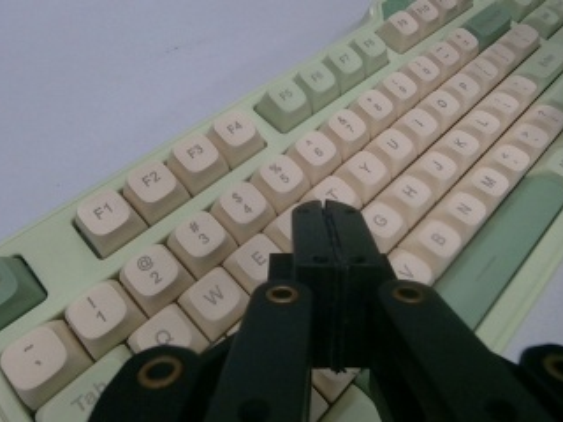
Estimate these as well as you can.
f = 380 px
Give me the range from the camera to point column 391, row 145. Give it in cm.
about 15.8 cm

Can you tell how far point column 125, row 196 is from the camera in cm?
about 13.6 cm

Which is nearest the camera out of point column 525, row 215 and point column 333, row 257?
point column 333, row 257

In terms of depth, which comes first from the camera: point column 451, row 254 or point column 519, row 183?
point column 451, row 254

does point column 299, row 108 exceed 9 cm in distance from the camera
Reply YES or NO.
YES

